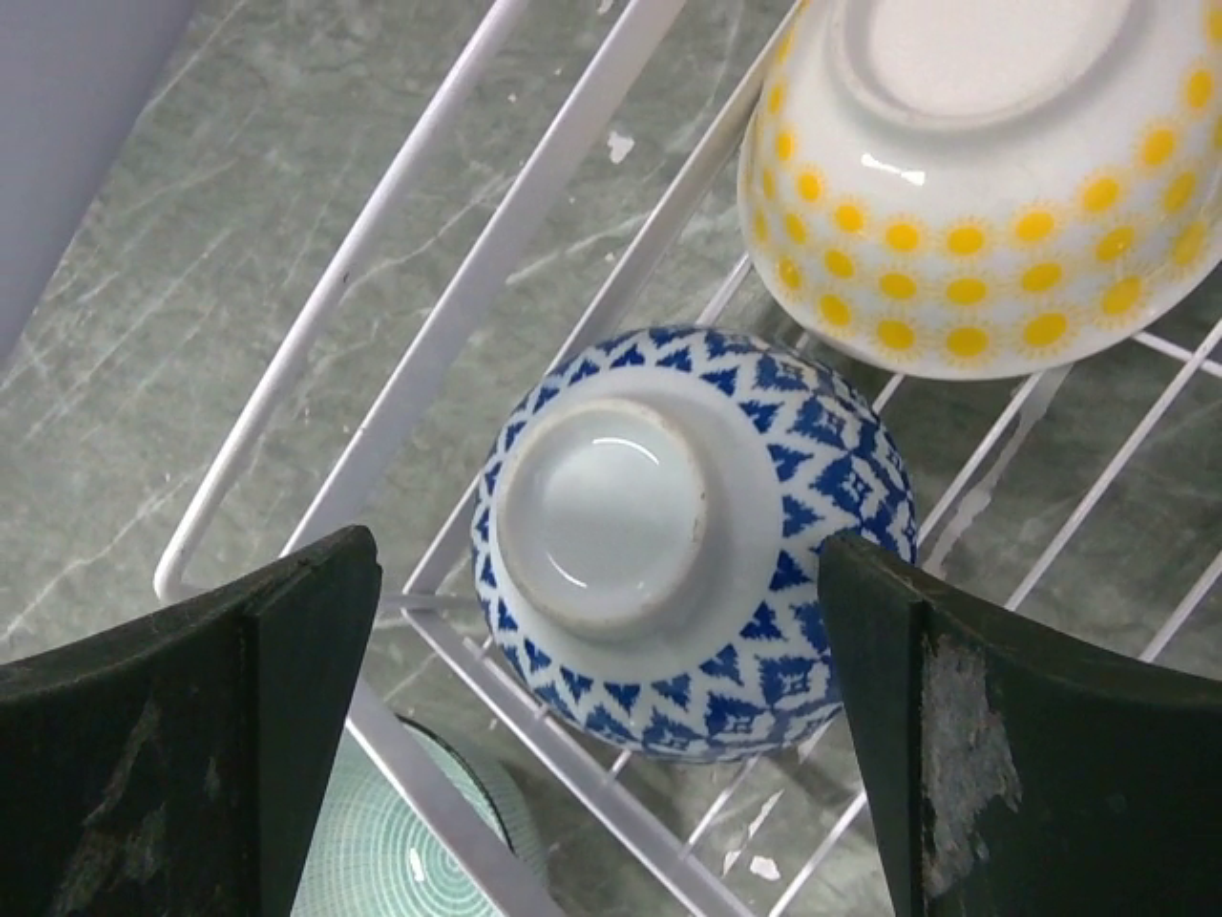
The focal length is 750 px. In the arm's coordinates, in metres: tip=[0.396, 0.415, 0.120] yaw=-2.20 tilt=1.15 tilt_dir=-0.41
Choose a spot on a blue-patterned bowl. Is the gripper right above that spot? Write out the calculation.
Blue-patterned bowl: pixel (669, 482)
Going straight down, the gripper lands at: (618, 539)
Error right in the image ≈ 0.012 m
Error up in the image ≈ 0.011 m
Image right, in the arm's axes = (cos(yaw), sin(yaw)) = (cos(-2.20), sin(-2.20)) = (-0.589, -0.808)
Image up, in the arm's axes = (-sin(yaw), cos(yaw)) = (0.808, -0.589)
Move = error right * image right + error up * image up = 0.012 * (-0.589, -0.808) + 0.011 * (0.808, -0.589) = (0.002, -0.016) m
Target = tip + move = (0.396, 0.415) + (0.002, -0.016) = (0.398, 0.399) m
Distance to move = sqrt(0.002^2 + (-0.016)^2) = 0.016 m
Lined up (within 0.02 m)? 0.016 < 0.02, so yes
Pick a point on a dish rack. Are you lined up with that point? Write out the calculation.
Dish rack: pixel (583, 119)
Going straight down, the gripper lands at: (618, 539)
Error right in the image ≈ -0.008 m
Error up in the image ≈ 0.097 m
Image right, in the arm's axes = (cos(yaw), sin(yaw)) = (cos(-2.20), sin(-2.20)) = (-0.589, -0.808)
Image up, in the arm's axes = (-sin(yaw), cos(yaw)) = (0.808, -0.589)
Move = error right * image right + error up * image up = -0.008 * (-0.589, -0.808) + 0.097 * (0.808, -0.589) = (0.083, -0.051) m
Target = tip + move = (0.396, 0.415) + (0.083, -0.051) = (0.479, 0.364) m
Distance to move = sqrt(0.083^2 + (-0.051)^2) = 0.097 m
Lined up (within 0.02 m)? 0.097 >= 0.02, so no
